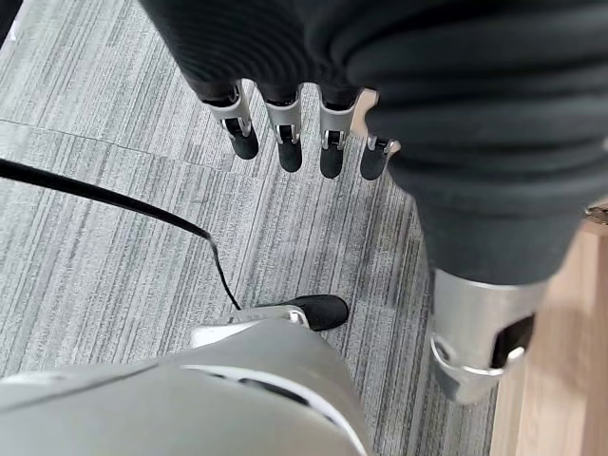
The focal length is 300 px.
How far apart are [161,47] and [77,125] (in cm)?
24.2

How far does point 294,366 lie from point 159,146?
0.610 meters

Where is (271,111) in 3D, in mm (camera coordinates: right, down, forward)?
(-20, -66, 147)

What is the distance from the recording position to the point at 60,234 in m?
0.570

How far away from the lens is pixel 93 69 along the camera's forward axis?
631 mm

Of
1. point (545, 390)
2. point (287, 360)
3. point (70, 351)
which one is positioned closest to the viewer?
point (287, 360)

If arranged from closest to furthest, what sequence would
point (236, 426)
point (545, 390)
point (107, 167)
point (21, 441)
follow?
1. point (21, 441)
2. point (236, 426)
3. point (545, 390)
4. point (107, 167)

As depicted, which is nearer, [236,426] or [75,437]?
[75,437]

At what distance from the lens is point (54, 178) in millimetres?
114

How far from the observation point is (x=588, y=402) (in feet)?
1.571

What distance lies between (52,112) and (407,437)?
936 mm

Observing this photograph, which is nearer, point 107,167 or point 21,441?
point 21,441

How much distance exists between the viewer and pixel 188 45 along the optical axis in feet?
0.252

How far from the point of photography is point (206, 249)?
1.873 feet

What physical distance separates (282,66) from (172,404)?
101mm

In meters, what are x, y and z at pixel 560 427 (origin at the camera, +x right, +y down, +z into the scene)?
(0.399, 0.292, 0.473)

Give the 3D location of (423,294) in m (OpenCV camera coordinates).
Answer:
(0.214, 0.096, 0.568)

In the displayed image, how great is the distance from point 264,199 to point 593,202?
1.844ft

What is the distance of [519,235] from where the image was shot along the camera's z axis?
56mm

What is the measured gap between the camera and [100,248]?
1.861 feet

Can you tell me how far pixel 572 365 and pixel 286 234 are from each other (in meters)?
0.533

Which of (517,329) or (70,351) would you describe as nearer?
(517,329)

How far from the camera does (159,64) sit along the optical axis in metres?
0.636
